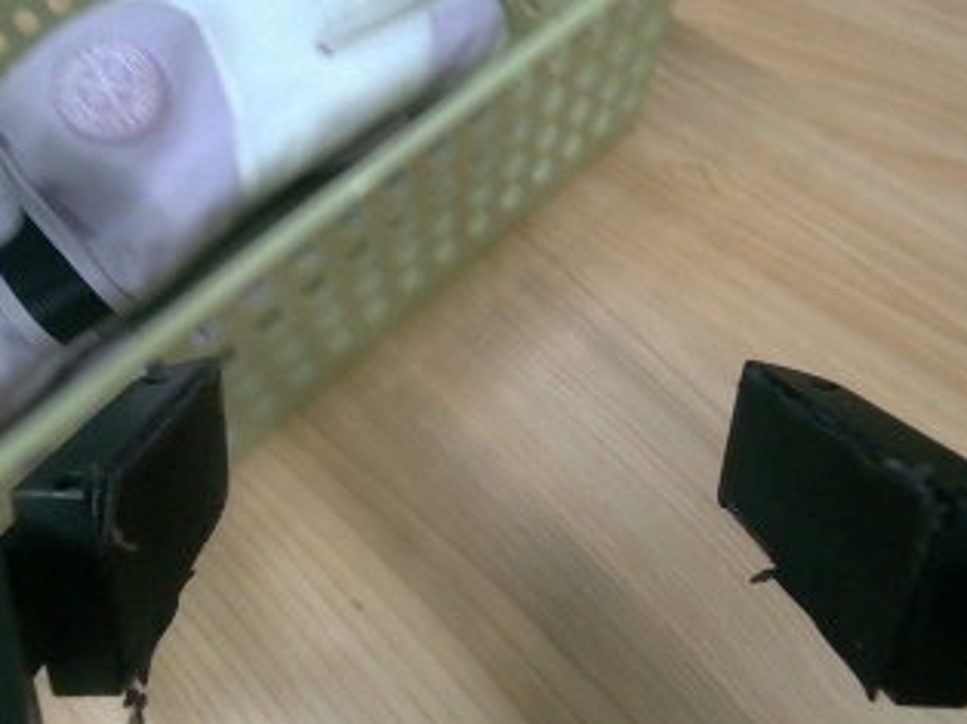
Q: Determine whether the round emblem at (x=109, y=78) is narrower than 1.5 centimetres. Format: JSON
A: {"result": false}
